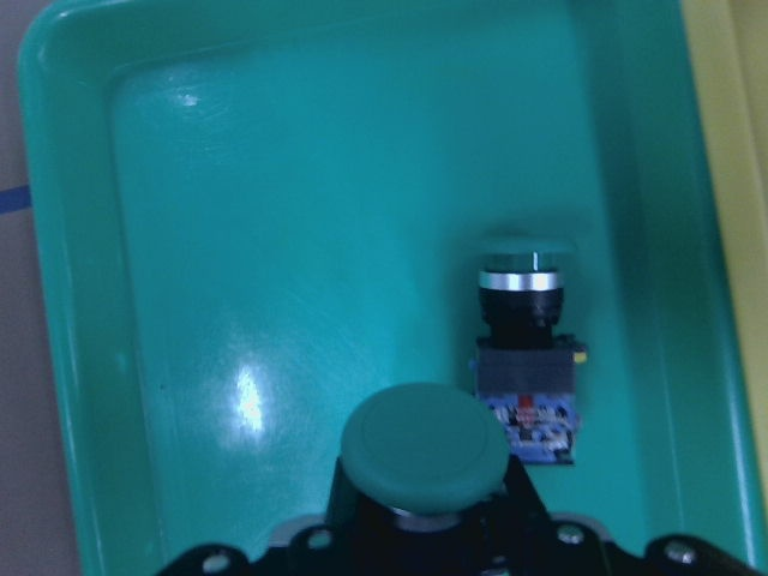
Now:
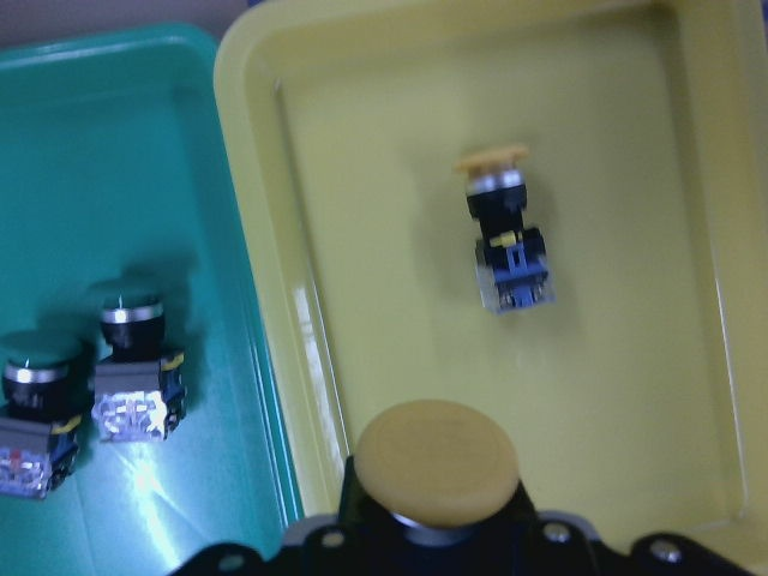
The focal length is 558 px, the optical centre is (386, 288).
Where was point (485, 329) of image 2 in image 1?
out of view
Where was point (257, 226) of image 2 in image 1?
[730, 138]
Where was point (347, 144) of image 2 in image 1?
out of view
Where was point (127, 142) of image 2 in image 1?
[499, 44]
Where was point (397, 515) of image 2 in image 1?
moved
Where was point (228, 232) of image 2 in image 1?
[632, 163]
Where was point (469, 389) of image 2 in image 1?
out of view
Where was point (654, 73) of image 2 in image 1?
out of view
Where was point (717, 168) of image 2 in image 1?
out of view
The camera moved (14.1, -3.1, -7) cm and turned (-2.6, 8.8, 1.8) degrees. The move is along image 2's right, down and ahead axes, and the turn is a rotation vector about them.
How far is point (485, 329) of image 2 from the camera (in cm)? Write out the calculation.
Match in image 1: out of view, so can't triangulate
Estimated depth ≈ 29.9 cm
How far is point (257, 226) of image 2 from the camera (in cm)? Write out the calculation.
Match in image 1: (730, 138)
Lens distortion: small
With the camera's turn undone = (730, 138) rotated by (2.6, -8.8, -1.8) degrees = (620, 114)
Parallax in x = 620 − 257 = 363 px
Pixels from centre = 620 − 386 = 234 px
Depth = (focal length × move right − pixels from centre × move ahead) / parallax = (558 × 14.1 − 234 × (-7)) / 363 = (7867.8 − (-1638)) / 363 = 9505.8 / 363 = 26.2 cm
